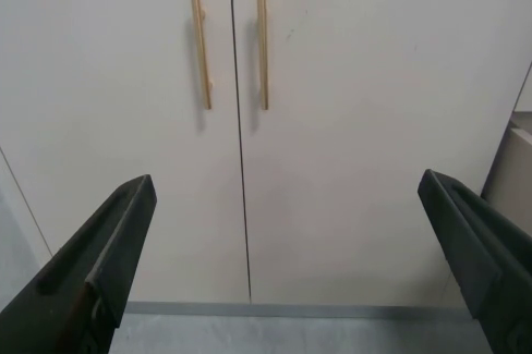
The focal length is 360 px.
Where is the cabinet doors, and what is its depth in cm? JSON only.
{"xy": [351, 142], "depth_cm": 52.4}
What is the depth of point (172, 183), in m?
0.573
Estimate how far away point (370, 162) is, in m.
0.542
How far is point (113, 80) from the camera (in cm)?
48.1
